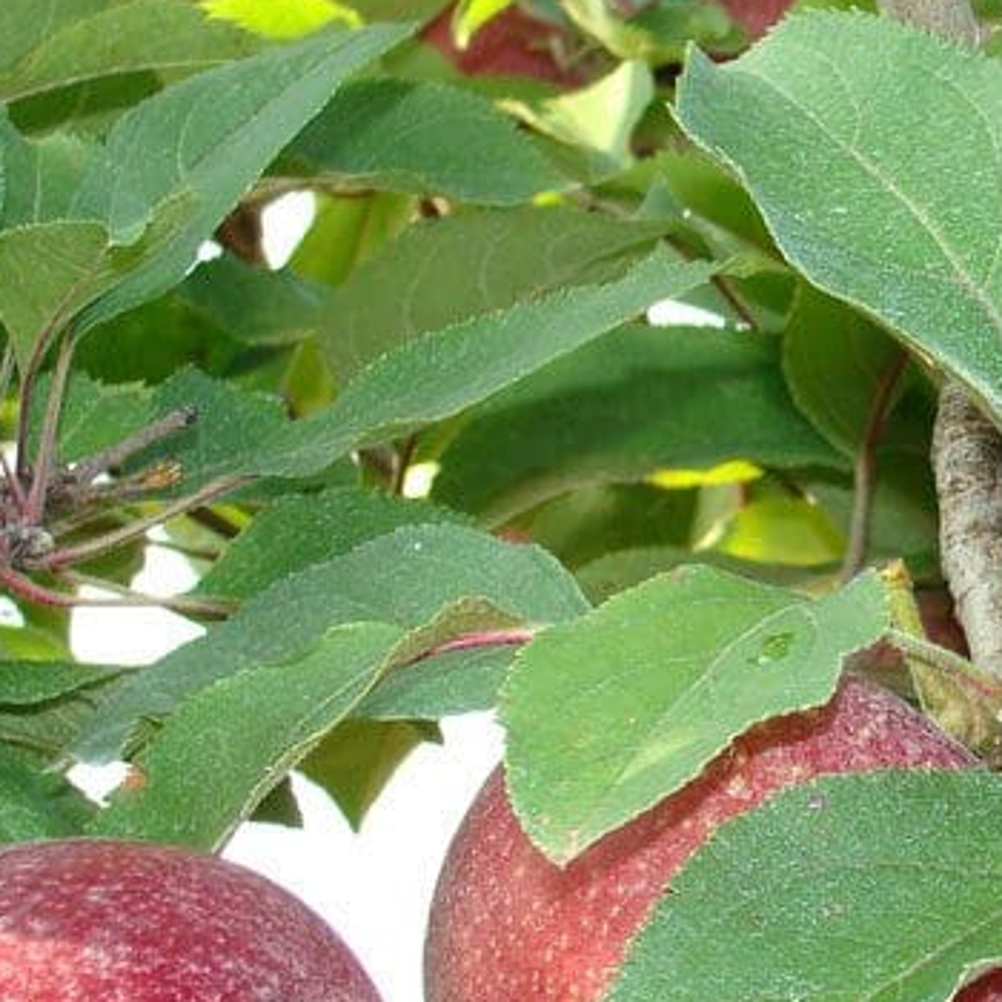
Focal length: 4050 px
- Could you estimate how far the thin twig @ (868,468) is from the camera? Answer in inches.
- Approx. 25.5 inches.
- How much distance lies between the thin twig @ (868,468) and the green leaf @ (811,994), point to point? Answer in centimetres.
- Approx. 25.8 centimetres.
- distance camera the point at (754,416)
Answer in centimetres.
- Approx. 65.9 centimetres.
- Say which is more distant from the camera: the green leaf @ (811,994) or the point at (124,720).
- The point at (124,720).
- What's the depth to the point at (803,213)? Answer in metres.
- Approx. 0.460 metres.
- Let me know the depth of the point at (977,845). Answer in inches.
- Approx. 16.6 inches.
